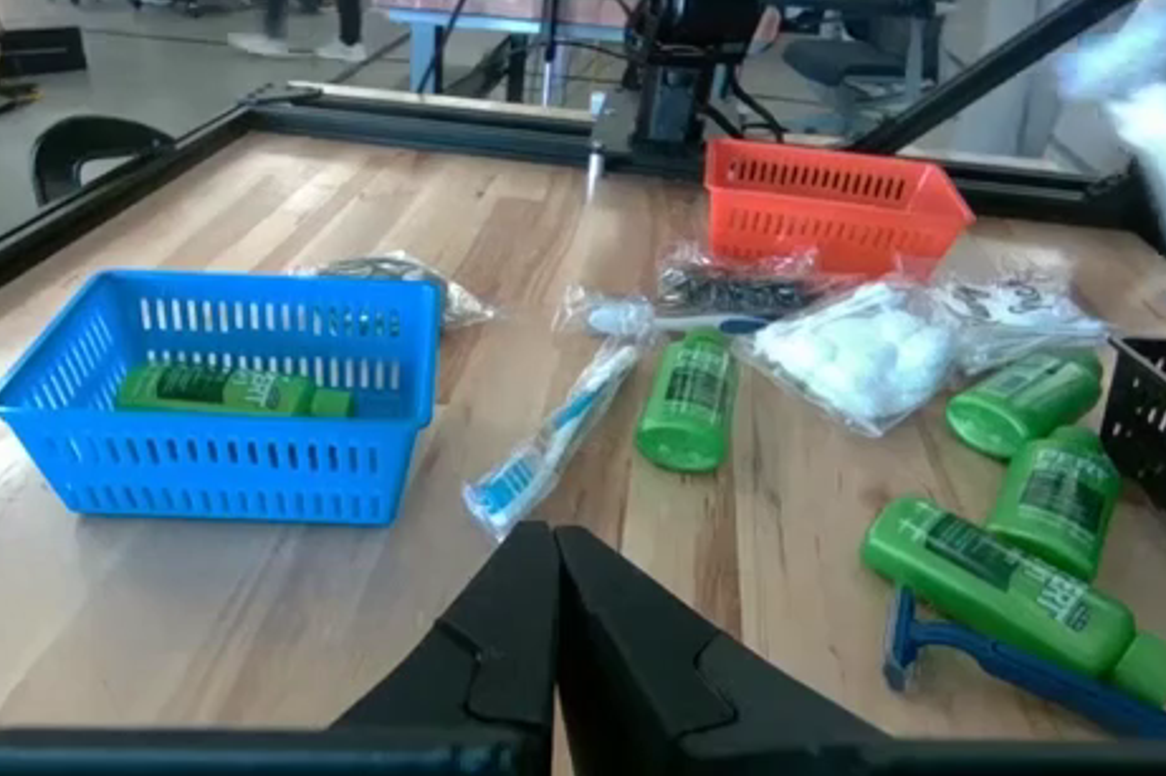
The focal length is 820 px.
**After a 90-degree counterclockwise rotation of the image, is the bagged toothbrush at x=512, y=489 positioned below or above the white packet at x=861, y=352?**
Below

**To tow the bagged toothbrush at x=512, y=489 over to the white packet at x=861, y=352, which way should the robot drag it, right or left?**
Right

